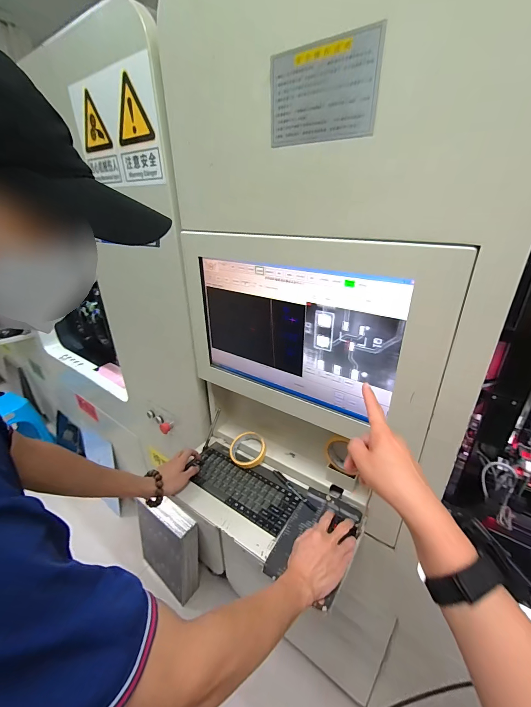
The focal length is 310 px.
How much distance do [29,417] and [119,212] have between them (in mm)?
1661

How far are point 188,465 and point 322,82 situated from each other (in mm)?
758

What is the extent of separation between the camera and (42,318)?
388 mm

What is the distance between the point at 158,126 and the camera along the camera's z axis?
55.2 centimetres

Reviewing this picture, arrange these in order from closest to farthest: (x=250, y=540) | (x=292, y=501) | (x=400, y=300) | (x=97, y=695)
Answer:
(x=97, y=695), (x=400, y=300), (x=250, y=540), (x=292, y=501)

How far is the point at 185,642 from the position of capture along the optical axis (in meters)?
0.287

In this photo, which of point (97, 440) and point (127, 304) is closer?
point (127, 304)

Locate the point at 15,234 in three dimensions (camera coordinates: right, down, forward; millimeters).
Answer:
(-231, -110, 282)

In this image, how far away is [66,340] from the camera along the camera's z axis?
1.524 meters

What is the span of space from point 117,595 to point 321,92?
1.908 feet

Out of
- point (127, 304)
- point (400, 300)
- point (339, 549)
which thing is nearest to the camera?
point (400, 300)

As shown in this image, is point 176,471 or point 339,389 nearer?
point 339,389

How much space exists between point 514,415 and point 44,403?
2.013 m

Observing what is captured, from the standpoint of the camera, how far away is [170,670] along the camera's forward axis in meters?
0.265

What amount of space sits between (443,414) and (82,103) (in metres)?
0.907

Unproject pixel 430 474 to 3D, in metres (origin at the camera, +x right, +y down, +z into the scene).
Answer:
(0.261, 0.192, 0.484)

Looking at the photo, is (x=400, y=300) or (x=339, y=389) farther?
(x=339, y=389)

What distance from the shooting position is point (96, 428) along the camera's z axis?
1.624 meters

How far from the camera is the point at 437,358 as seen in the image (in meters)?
0.420

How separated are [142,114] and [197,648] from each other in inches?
31.18

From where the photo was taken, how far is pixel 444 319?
0.399 metres

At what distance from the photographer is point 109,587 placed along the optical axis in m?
0.258

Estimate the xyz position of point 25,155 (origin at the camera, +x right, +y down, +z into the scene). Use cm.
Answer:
(-20.5, -16.9, 26.1)
